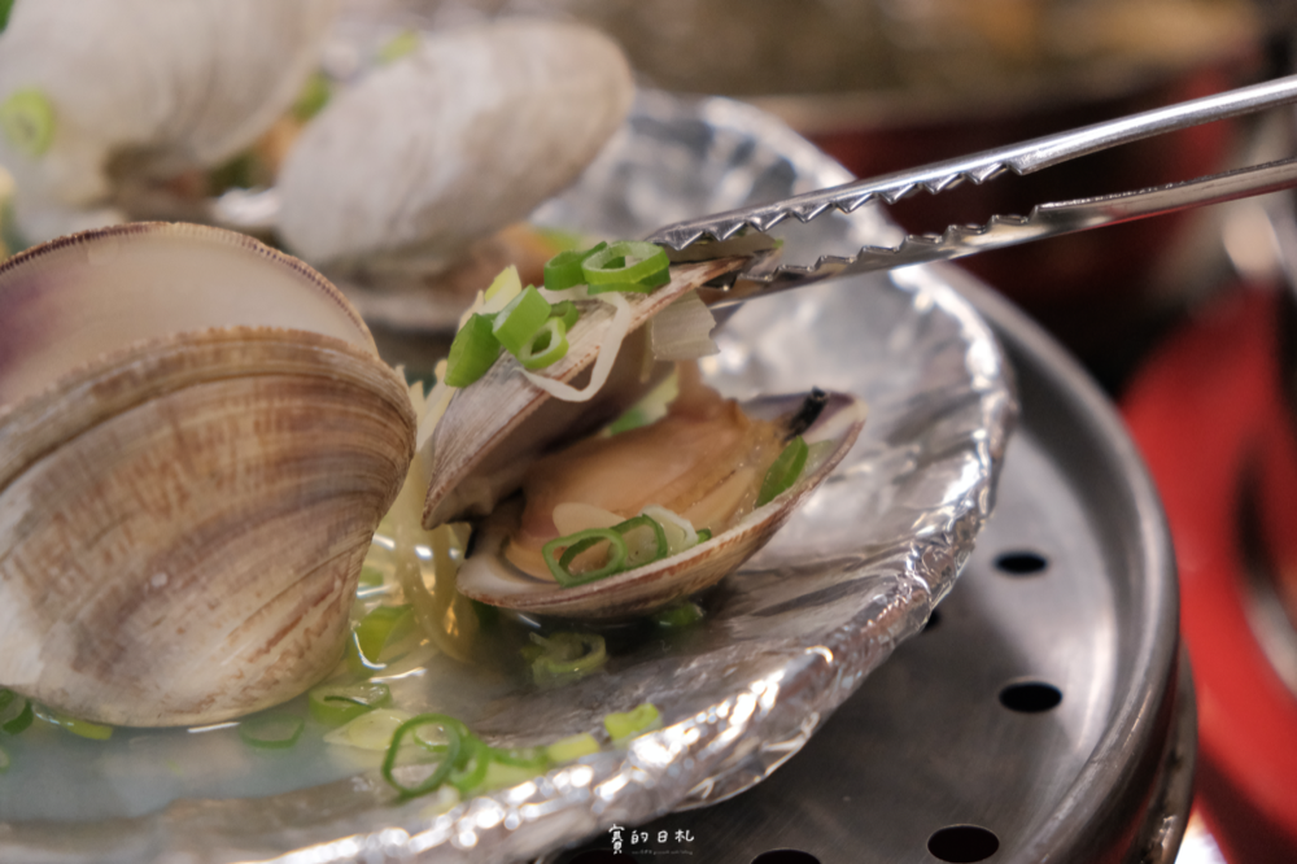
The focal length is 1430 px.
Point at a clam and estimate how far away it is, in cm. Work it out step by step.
Location: (619, 472)
Edges: (424, 511), (860, 426)
Size in the image = √((860 - 424)² + (511 - 426)²) = 444 px
True size ≈ 6.0 cm
Depth = focal length · true size / size in the image = 1430 · 6.0 / 444 = 19.3 cm
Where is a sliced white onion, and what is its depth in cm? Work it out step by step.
Location: (599, 362)
Edges: (559, 398), (630, 309)
Size in the image = √((630 - 559)² + (398 - 309)²) = 114 px
True size ≈ 1.5 cm
Depth = focal length · true size / size in the image = 1430 · 1.5 / 114 = 18.8 cm
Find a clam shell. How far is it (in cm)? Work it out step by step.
Location: (672, 568)
Edges: (477, 600), (863, 424)
Size in the image = √((863 - 477)² + (600 - 424)²) = 424 px
True size ≈ 5.5 cm
Depth = focal length · true size / size in the image = 1430 · 5.5 / 424 = 18.5 cm
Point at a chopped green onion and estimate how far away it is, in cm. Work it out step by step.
Location: (629, 266)
Edges: (581, 270), (667, 258)
Size in the image = √((667 - 581)² + (270 - 258)²) = 87 px
True size ≈ 1.1 cm
Depth = focal length · true size / size in the image = 1430 · 1.1 / 87 = 18.1 cm
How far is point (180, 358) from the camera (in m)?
0.162
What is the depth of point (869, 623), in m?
0.180
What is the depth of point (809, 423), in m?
0.207
